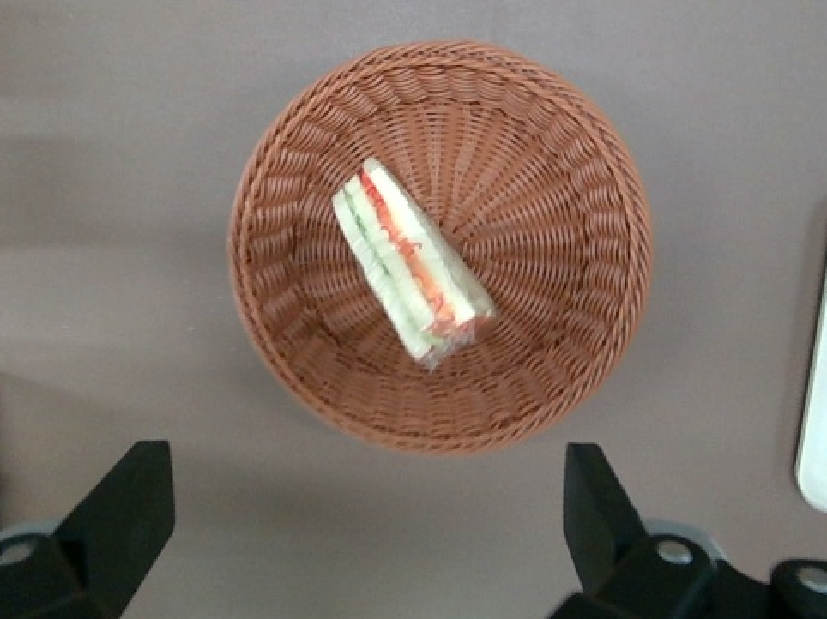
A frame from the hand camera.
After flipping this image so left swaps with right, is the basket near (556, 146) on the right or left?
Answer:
left
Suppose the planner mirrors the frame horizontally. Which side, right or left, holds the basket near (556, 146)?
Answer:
left
